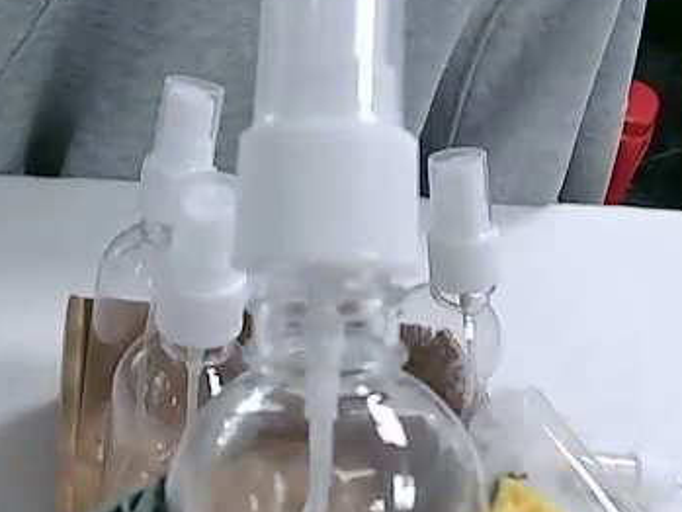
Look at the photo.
Input: Okay, how far behind the surface at <409, 495> does the surface at <630, 434> sit?
Output: 31.5 cm
Input: Is the surface at <628, 454> less than 90 cm out from the lens?
Output: Yep
Input: What's the depth of the surface at <315, 221> in this frame?
Output: 9.7 cm
Input: what is distance of the surface at <274, 260> to the camera
Output: 9.8 cm
